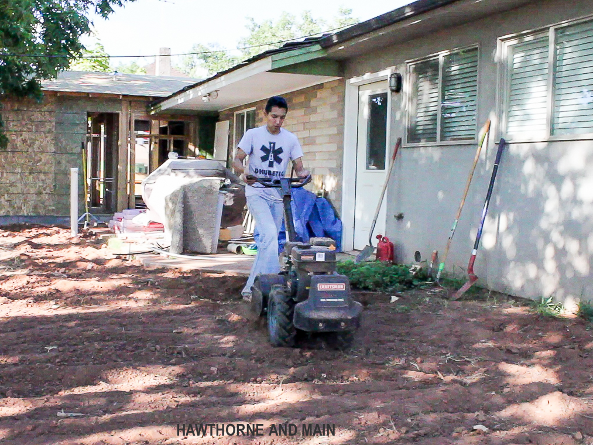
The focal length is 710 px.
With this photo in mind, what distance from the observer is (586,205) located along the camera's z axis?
6177 millimetres

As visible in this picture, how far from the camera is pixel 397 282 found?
7.68m

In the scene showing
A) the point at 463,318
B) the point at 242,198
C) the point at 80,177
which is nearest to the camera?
the point at 463,318

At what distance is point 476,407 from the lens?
392 cm

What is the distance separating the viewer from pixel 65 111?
15.9m

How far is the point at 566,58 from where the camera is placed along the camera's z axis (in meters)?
6.51

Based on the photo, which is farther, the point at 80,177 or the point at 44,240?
the point at 80,177

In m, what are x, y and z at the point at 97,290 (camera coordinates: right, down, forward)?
(-2.08, 0.71, 7.34)

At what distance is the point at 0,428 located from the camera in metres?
3.30

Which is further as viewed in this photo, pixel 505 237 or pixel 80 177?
pixel 80 177

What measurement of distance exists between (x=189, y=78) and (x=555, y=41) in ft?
54.0

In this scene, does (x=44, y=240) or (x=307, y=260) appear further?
(x=44, y=240)

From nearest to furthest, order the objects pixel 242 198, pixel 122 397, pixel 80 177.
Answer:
pixel 122 397 < pixel 242 198 < pixel 80 177

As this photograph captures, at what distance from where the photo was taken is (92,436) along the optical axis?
3223 mm

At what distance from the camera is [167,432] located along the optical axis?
3328mm

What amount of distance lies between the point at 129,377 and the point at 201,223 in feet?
18.6

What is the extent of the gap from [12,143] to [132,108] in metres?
2.91

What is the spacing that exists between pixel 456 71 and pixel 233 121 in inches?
346

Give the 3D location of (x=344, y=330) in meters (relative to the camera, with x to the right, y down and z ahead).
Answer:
(0.32, 0.72, 4.76)

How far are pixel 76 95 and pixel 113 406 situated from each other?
522 inches

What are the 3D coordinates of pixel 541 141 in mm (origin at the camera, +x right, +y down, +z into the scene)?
(2258, -744, 6725)

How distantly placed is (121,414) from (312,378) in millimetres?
1312

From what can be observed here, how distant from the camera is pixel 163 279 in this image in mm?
8113
